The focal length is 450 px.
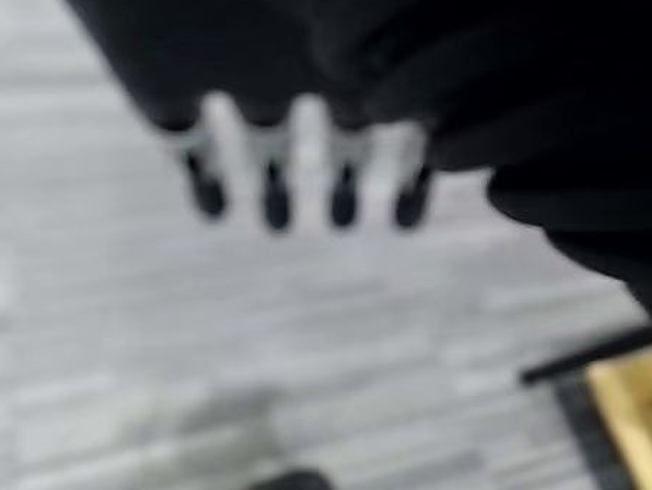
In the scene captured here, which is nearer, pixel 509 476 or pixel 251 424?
pixel 251 424

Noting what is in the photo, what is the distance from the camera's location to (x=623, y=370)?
52.7cm

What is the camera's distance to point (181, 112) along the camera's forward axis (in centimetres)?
11.8

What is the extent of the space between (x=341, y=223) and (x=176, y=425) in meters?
0.428

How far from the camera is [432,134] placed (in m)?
0.120

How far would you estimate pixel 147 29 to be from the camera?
0.093 m

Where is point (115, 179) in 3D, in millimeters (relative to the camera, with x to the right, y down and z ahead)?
(-289, -88, 643)

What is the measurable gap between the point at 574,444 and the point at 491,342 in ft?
0.585

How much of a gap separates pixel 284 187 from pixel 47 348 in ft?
1.588

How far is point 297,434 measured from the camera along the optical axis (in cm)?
53.0

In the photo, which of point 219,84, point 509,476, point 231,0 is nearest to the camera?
point 231,0

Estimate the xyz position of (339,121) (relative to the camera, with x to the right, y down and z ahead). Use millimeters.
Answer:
(4, -35, 135)

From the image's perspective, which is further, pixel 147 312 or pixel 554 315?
pixel 554 315

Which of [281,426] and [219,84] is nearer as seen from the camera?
[219,84]

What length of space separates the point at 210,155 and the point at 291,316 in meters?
0.475

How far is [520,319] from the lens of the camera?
0.687m

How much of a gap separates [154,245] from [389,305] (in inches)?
13.07

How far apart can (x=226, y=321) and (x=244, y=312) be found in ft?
0.084

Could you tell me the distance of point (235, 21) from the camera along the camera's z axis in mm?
92

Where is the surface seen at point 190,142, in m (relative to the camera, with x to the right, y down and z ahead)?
(-0.039, -0.029, 0.135)

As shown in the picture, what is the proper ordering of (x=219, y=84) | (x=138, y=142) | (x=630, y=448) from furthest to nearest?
(x=138, y=142)
(x=630, y=448)
(x=219, y=84)

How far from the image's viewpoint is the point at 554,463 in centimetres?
58.8

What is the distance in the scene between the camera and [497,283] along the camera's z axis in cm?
71.0
